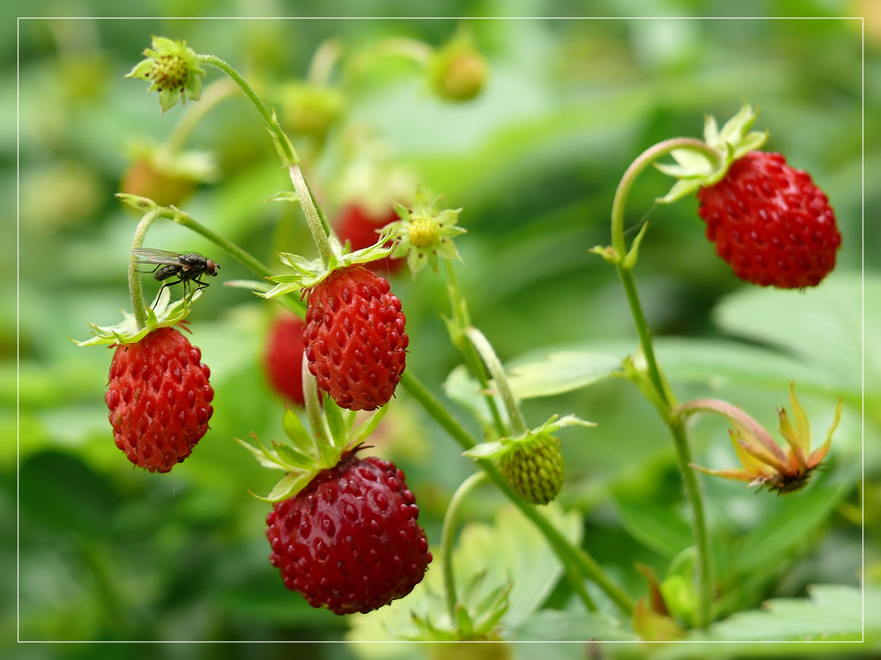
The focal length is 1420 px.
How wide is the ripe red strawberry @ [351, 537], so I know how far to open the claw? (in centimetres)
1.3 cm
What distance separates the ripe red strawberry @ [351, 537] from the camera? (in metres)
0.120 m
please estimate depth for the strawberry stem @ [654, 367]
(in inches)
5.0 in
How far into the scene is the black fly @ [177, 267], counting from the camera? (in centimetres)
12.2 cm
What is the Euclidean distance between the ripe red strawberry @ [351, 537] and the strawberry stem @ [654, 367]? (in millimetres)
31 mm
